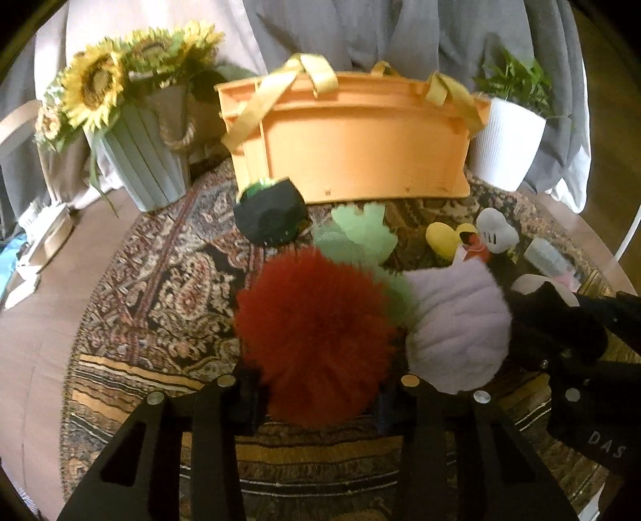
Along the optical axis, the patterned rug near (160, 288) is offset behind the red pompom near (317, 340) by 11 centimetres.
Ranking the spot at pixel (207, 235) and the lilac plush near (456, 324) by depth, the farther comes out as the spot at pixel (207, 235).
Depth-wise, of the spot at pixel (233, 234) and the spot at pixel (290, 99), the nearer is the spot at pixel (290, 99).
